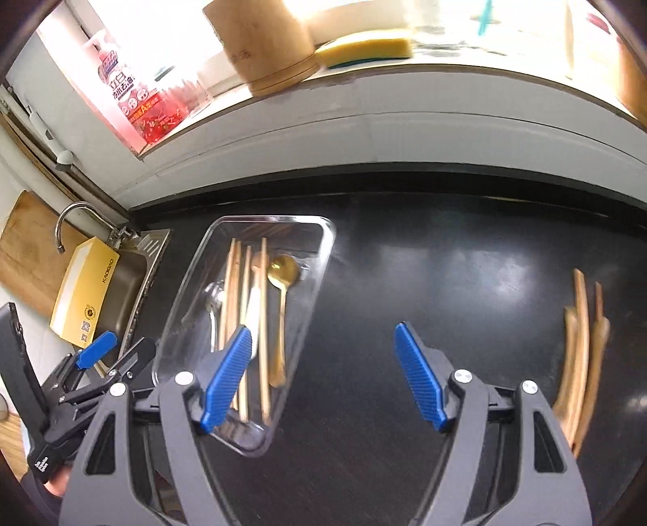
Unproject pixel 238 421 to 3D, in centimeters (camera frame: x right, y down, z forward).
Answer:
(-10.2, 18.3, 24.0)

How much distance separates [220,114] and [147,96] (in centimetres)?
17.0

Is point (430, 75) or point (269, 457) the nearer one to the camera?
point (430, 75)

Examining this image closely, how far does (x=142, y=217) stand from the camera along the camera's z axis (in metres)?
0.601

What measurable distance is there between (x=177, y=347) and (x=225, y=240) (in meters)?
0.179

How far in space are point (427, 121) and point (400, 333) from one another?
0.238 metres

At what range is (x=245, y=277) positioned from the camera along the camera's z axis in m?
0.326

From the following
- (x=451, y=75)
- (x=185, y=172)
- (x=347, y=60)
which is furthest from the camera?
(x=185, y=172)

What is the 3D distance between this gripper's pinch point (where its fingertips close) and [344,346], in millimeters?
133

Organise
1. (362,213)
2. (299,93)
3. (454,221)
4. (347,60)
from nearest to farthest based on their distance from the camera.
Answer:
(347,60)
(299,93)
(454,221)
(362,213)

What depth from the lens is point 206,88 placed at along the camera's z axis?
29.6cm

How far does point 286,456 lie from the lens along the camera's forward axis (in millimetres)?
211

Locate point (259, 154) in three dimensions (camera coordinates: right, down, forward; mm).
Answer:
(-97, -166, 336)

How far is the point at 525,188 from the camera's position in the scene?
0.232 meters

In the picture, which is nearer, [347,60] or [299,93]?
[347,60]

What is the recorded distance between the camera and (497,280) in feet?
0.736

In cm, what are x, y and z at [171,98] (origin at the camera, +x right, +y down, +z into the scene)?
(-25.9, -28.3, 28.8)

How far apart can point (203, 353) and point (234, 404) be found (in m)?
0.093

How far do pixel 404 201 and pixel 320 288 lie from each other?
0.158 m

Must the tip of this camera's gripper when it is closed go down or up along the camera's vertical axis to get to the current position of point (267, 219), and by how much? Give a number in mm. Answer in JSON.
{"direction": "up", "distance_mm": 98}

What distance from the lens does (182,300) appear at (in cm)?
30.9

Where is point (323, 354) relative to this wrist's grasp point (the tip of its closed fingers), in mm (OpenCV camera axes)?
(-3, 58, 127)

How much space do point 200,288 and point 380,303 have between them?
0.253 metres

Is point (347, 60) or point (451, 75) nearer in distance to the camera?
point (451, 75)

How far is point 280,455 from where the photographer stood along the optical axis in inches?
8.38

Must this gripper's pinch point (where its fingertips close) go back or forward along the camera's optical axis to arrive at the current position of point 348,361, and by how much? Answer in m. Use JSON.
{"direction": "forward", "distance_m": 0.114}

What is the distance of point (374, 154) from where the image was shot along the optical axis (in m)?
0.292
